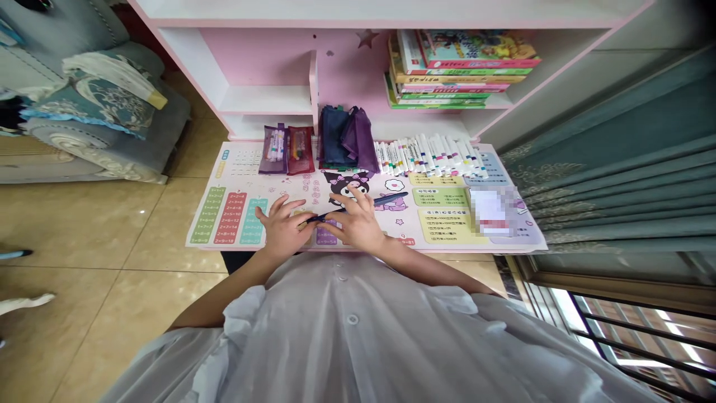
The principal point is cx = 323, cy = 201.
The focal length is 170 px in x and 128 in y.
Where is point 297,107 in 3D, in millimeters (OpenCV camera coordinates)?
(-70, -335, 464)

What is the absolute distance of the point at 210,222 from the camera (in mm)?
415

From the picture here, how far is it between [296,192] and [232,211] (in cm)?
16.7

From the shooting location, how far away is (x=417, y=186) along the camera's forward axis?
1.519 feet

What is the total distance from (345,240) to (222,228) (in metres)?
0.297

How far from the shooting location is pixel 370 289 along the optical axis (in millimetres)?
223

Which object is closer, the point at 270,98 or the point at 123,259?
the point at 270,98

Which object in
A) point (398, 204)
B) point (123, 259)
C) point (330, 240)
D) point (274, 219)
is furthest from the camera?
point (123, 259)

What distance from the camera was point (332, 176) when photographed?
0.473 m

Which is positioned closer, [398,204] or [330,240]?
[330,240]

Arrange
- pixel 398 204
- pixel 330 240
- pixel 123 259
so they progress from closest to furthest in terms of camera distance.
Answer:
1. pixel 330 240
2. pixel 398 204
3. pixel 123 259

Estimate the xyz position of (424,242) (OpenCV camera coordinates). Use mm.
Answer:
(231, 124, 397)

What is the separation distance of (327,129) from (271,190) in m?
0.267

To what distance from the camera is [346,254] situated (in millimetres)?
417

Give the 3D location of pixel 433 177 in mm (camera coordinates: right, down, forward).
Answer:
(301, -85, 473)

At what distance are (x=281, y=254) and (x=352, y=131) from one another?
0.426 m

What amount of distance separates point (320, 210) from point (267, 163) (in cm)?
22.7

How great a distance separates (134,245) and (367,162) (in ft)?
4.888

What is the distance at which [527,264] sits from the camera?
1.095 m

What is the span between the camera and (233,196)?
448mm

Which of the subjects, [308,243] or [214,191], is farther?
[214,191]

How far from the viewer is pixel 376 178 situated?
475mm

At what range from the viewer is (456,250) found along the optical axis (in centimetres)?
40.0
